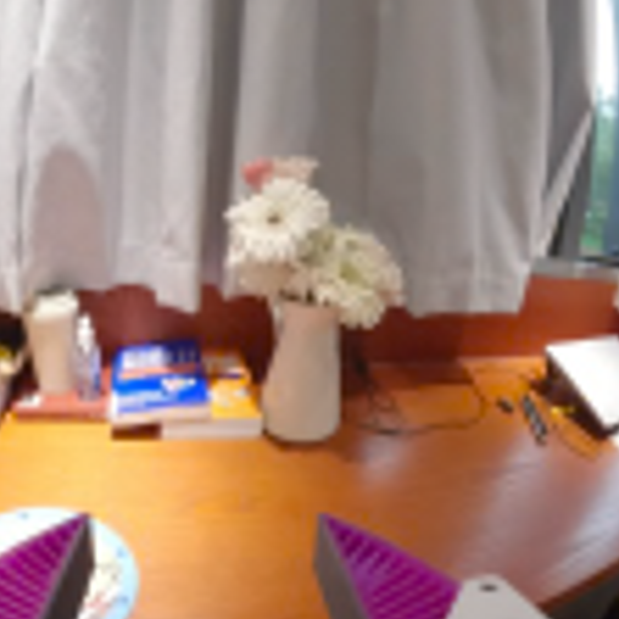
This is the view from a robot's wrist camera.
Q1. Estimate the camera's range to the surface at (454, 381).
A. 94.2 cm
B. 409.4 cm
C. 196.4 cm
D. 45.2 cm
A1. A

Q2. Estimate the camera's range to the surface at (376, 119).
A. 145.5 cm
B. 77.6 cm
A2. B

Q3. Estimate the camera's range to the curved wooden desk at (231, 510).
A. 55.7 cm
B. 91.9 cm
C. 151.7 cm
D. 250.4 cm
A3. A

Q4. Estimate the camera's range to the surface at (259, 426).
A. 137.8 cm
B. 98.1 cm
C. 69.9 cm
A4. C

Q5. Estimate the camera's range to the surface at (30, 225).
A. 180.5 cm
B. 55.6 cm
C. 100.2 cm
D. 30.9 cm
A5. B

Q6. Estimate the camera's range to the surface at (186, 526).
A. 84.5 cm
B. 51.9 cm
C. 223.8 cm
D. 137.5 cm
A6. B

